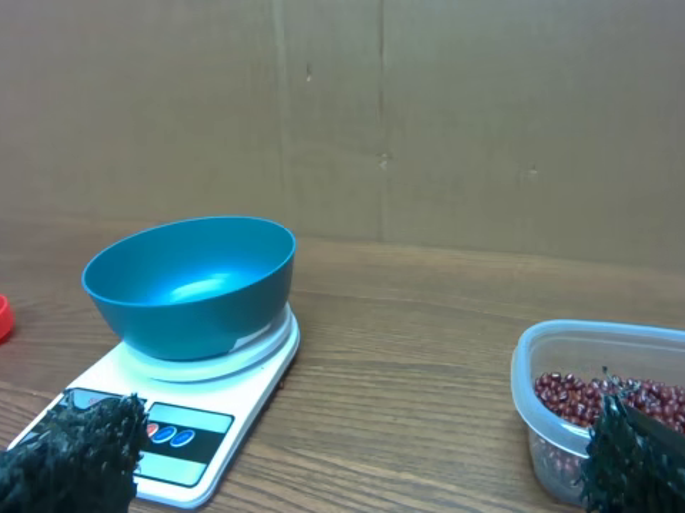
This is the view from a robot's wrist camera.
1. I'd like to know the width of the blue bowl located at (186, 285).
139 mm.
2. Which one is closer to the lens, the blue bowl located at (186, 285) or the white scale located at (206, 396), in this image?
The white scale.
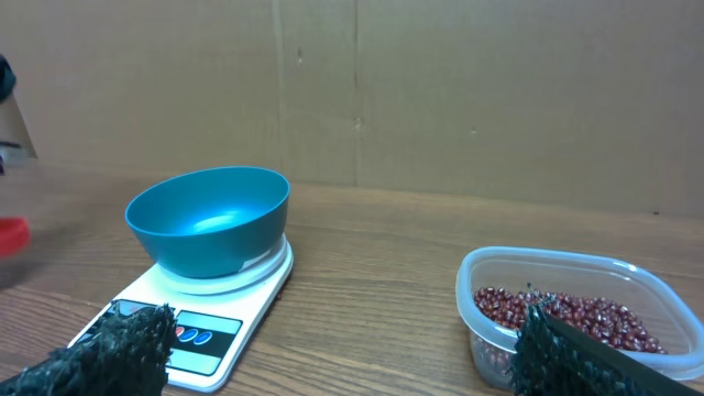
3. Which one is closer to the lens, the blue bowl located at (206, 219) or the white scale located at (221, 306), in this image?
The white scale.
